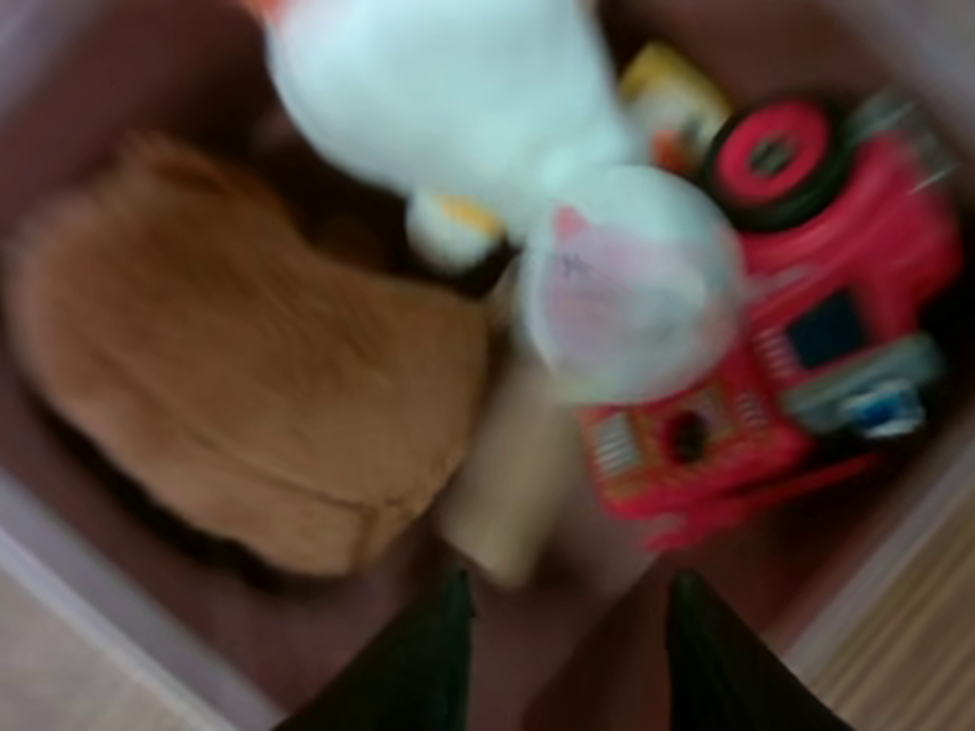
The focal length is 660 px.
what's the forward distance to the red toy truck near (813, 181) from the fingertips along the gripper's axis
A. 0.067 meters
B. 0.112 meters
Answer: A. 0.067 meters
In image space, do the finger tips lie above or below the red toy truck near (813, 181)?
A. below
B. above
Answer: A. below
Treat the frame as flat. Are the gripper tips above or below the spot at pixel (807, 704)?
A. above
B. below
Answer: A. above
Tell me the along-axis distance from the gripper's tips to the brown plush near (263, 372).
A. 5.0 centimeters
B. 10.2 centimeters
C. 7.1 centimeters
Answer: A. 5.0 centimeters
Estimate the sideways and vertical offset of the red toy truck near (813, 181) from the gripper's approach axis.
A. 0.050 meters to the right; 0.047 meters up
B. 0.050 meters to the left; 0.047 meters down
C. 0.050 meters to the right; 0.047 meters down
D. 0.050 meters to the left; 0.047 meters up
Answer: A. 0.050 meters to the right; 0.047 meters up
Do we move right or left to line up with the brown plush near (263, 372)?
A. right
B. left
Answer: B. left
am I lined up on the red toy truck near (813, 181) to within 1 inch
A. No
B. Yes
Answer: A. No
